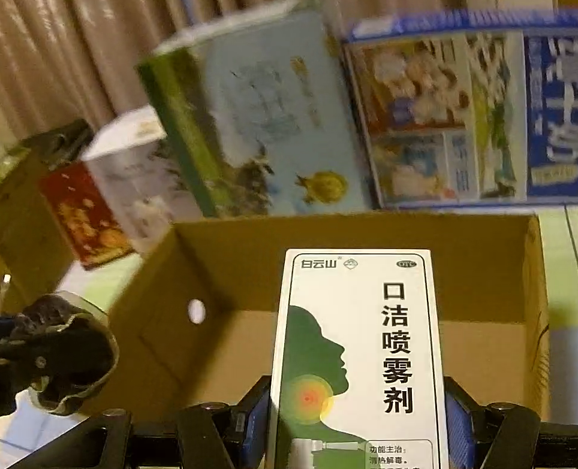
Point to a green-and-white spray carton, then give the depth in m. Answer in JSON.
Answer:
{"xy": [358, 374], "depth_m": 0.123}

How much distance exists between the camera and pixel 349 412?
0.12m

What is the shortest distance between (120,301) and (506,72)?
428mm

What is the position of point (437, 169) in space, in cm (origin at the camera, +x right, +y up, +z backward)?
(17.1, 7.8, -50.0)

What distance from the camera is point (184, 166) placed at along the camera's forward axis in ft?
1.71

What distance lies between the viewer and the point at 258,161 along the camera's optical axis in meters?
0.50

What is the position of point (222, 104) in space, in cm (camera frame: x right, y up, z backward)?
(-7.2, 13.8, -46.0)

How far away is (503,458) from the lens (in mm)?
66

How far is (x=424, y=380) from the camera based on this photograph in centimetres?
11.8

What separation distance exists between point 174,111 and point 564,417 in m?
0.48

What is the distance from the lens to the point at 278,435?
114mm

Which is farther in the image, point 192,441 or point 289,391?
point 289,391

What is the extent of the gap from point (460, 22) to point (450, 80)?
65mm

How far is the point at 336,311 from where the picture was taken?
5.44 inches

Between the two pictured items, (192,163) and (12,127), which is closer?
(192,163)

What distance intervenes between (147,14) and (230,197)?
3.614 ft

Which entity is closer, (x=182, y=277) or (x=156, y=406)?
(x=156, y=406)

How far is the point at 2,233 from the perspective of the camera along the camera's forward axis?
3.557 ft
